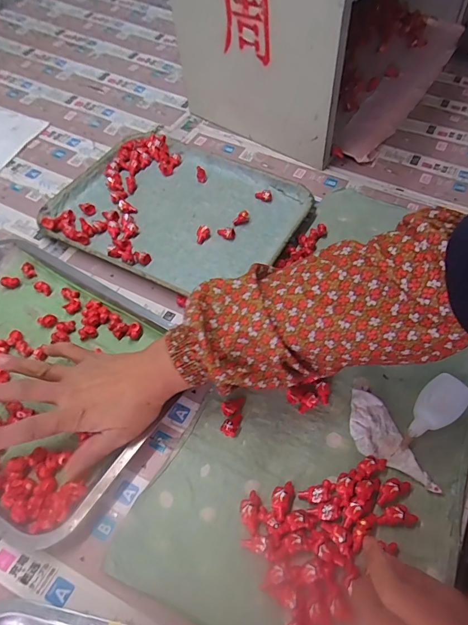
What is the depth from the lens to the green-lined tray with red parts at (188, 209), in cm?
56.3
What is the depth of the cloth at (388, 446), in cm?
40.9
